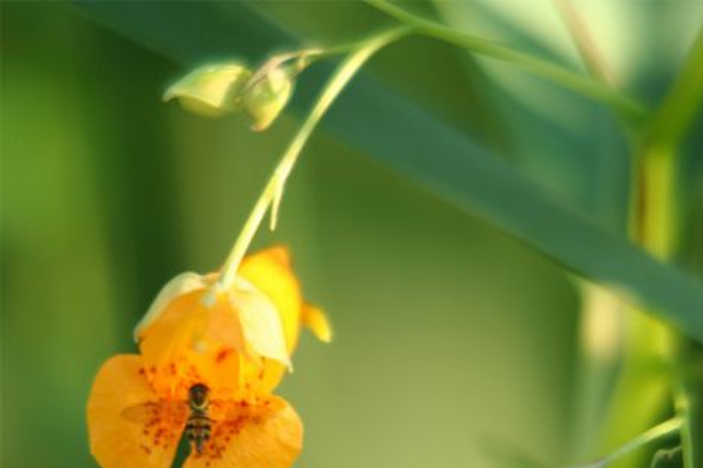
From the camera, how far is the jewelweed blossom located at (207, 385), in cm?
19.6 cm

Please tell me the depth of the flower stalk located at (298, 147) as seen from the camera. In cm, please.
18.2 cm

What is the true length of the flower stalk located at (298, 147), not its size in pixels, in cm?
2.7 cm

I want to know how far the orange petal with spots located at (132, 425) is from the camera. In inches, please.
7.5 in

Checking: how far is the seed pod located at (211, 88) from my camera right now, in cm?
18.7 cm

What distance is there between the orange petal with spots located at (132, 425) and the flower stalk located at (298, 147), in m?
0.029 m

